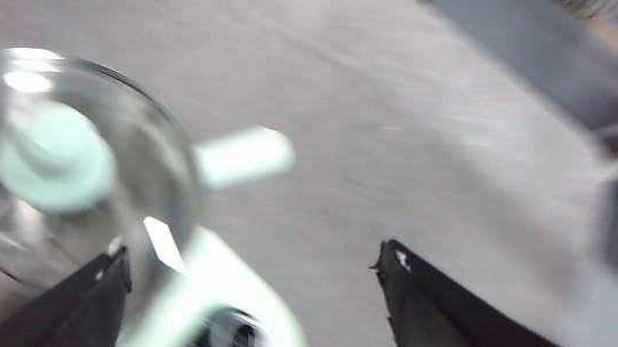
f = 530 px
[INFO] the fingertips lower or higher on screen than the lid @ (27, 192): lower
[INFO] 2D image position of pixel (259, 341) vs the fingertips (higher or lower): lower
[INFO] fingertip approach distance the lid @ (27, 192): 11.1 centimetres
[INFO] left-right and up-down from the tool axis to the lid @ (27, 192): 10.5 centimetres left / 3.9 centimetres down
